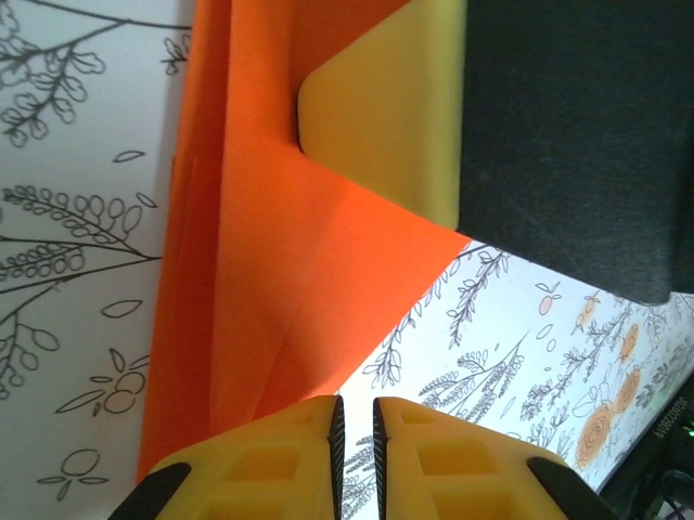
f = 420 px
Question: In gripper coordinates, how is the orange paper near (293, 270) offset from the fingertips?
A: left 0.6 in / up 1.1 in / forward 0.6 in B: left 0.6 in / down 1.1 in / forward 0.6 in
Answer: A

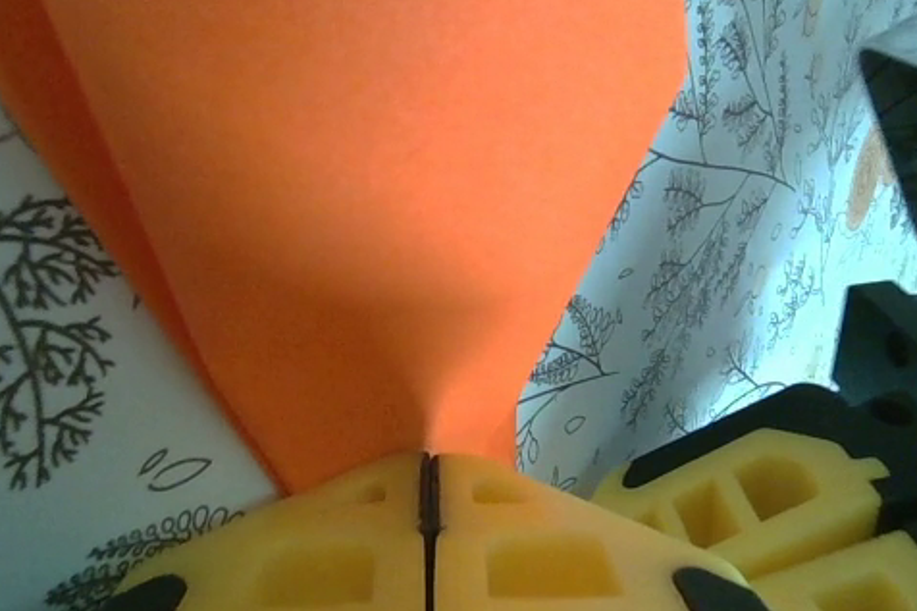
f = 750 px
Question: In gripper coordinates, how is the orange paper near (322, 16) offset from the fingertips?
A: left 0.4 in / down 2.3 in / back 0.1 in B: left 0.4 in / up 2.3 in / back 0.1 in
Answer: B

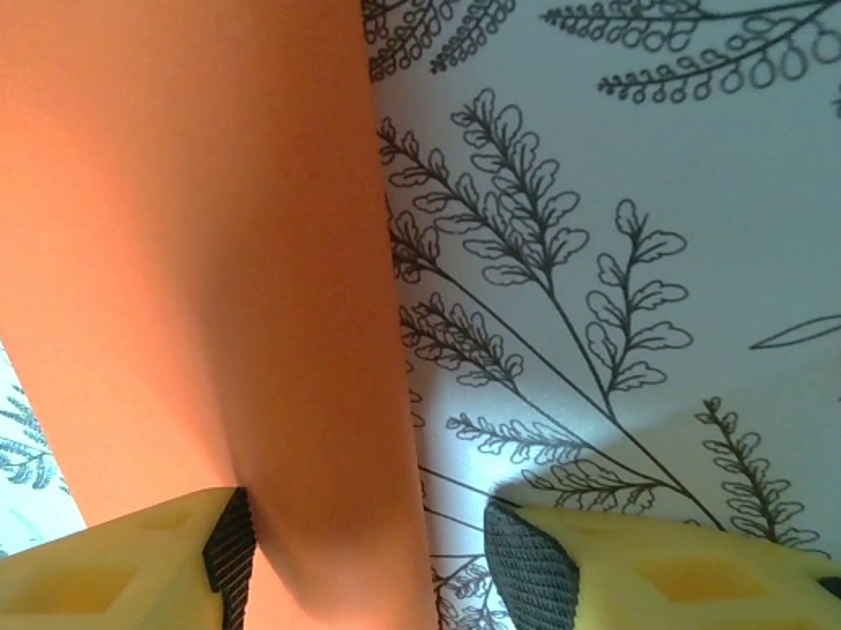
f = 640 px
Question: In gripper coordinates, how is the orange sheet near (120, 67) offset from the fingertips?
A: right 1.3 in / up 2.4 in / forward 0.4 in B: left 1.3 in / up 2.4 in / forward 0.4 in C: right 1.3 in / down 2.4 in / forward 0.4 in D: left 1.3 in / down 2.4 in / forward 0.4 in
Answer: B

